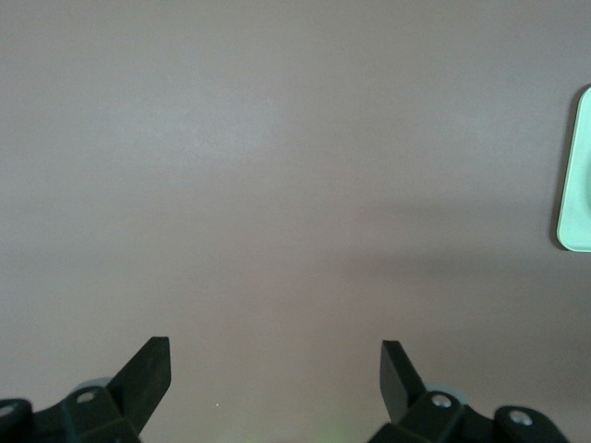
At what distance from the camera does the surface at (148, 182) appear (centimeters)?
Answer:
60.6
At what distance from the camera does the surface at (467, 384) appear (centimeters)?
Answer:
63.8
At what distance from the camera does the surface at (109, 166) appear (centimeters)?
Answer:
60.5
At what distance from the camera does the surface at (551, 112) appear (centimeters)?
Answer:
55.9
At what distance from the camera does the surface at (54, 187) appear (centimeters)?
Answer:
61.5
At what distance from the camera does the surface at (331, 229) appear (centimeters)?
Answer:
60.5
